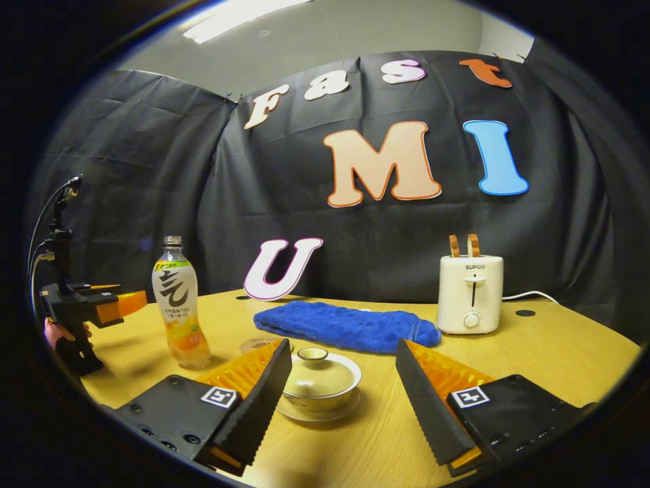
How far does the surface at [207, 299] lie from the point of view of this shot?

The depth is 740 millimetres.

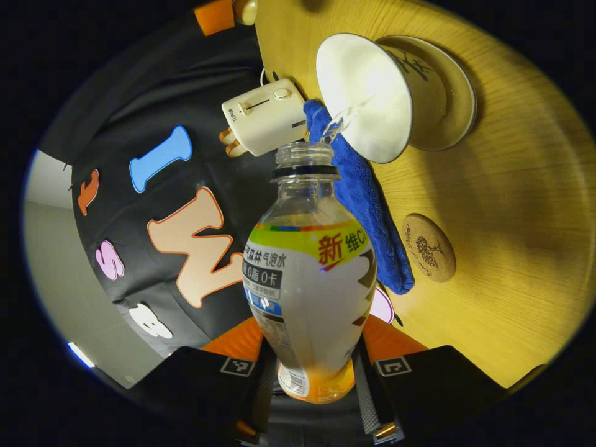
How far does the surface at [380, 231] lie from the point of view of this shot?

The depth is 298 millimetres.

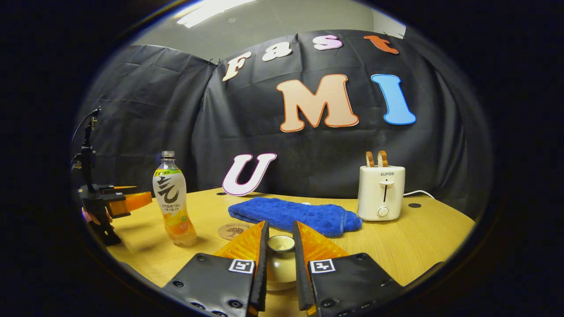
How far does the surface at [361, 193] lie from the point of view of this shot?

The depth is 364 millimetres.

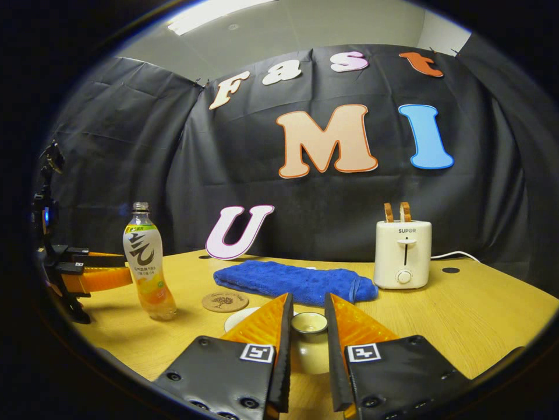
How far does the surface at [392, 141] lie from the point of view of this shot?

The depth is 571 millimetres.

